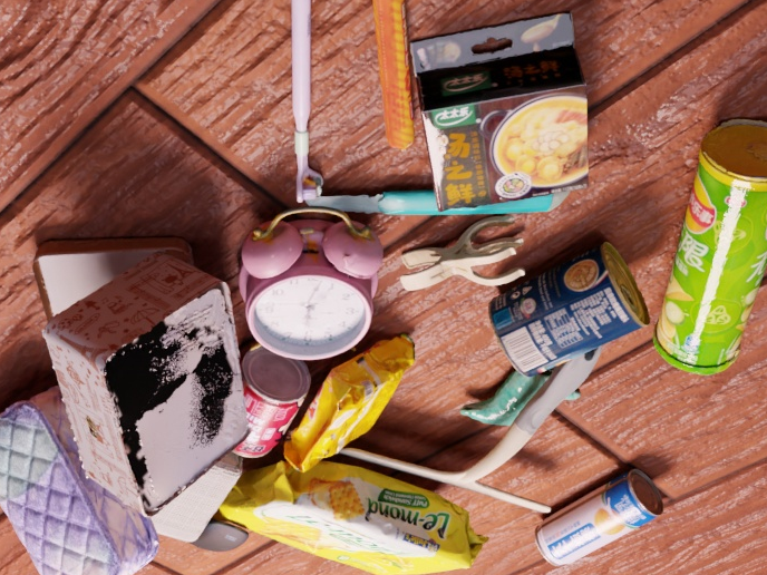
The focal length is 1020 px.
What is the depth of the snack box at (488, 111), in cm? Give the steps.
Edge pixels: (488, 27), (519, 200)
Real span ~ 12.6 cm
Span in the image = sqrt((519 - 488)**2 + (200 - 27)**2) = 176 px
Depth = focal length * real span / span in the image = 1020 * 12.6 / 176 = 73.0 cm
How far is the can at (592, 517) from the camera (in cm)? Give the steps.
Edge pixels: (542, 555), (655, 485)
Real span ~ 14.2 cm
Span in the image = sqrt((655 - 542)**2 + (555 - 485)**2) = 133 px
Depth = focal length * real span / span in the image = 1020 * 14.2 / 133 = 108.9 cm
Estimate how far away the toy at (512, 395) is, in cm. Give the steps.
Edge pixels: (460, 412), (579, 392)
Real span ~ 11.4 cm
Span in the image = sqrt((579 - 460)**2 + (412 - 392)**2) = 121 px
Depth = focal length * real span / span in the image = 1020 * 11.4 / 121 = 96.1 cm
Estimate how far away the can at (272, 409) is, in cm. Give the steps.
Edge pixels: (262, 346), (252, 458)
Real span ~ 10.3 cm
Span in the image = sqrt((262 - 252)**2 + (458 - 346)**2) = 112 px
Depth = focal length * real span / span in the image = 1020 * 10.3 / 112 = 93.8 cm
